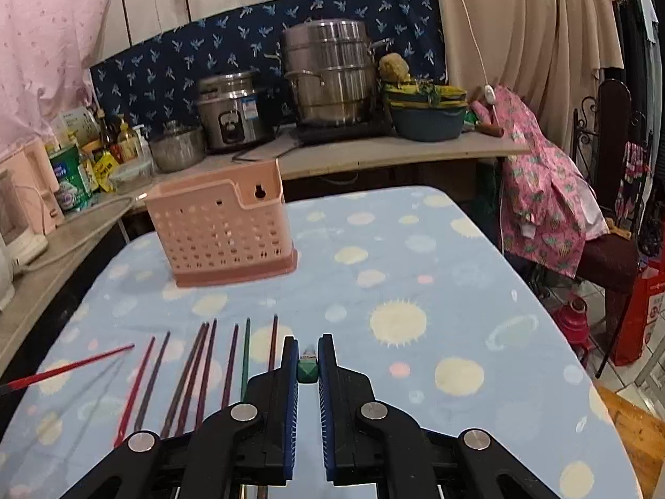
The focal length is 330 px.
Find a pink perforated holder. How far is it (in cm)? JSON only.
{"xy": [221, 241], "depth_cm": 43.0}
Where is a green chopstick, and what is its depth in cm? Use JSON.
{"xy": [307, 368], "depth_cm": 10.5}
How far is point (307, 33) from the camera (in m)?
0.75
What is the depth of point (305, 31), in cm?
75.0
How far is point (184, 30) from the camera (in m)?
0.97
